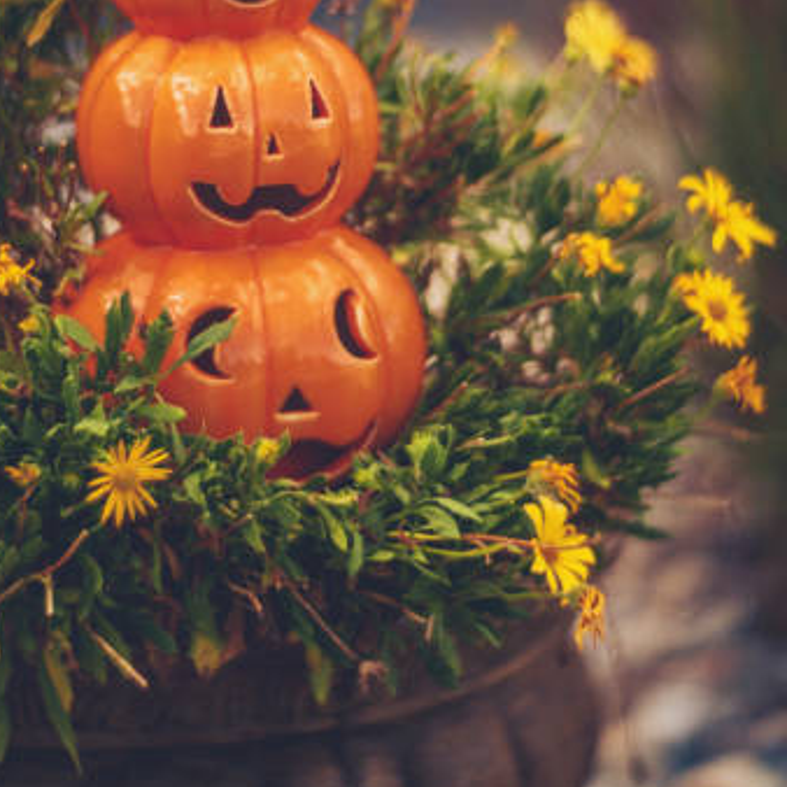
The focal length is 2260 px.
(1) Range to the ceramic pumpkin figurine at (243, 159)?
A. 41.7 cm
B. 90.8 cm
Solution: B.
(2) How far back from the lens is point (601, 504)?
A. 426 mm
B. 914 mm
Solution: B.
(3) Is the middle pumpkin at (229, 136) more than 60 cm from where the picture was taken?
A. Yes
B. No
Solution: A.
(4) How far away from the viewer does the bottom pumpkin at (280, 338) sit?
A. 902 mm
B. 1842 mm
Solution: A.
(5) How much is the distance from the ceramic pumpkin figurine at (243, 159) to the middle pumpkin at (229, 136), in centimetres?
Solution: 1.1 cm
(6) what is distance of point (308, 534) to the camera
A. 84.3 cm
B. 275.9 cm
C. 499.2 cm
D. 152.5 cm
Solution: A.
